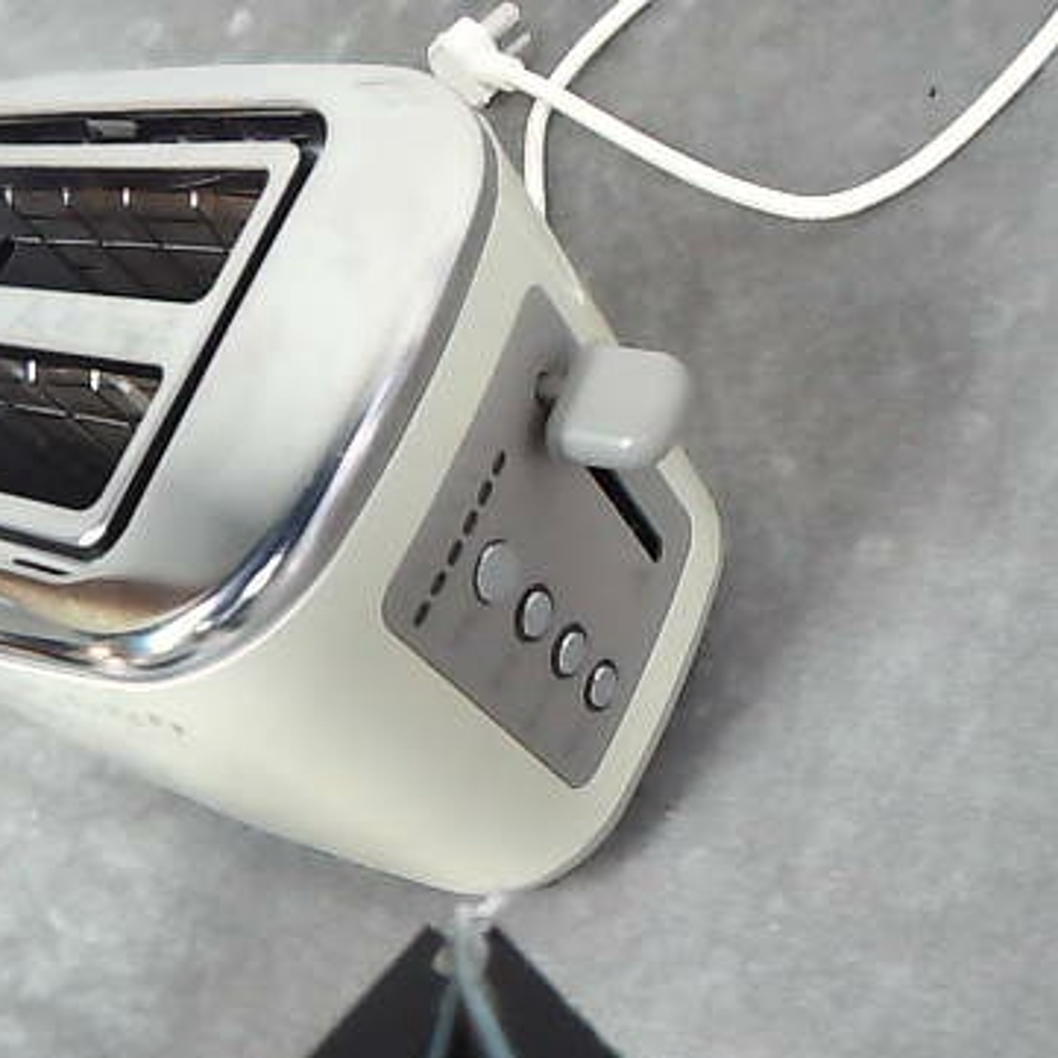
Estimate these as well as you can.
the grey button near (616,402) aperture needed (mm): 29
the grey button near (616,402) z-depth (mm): 287
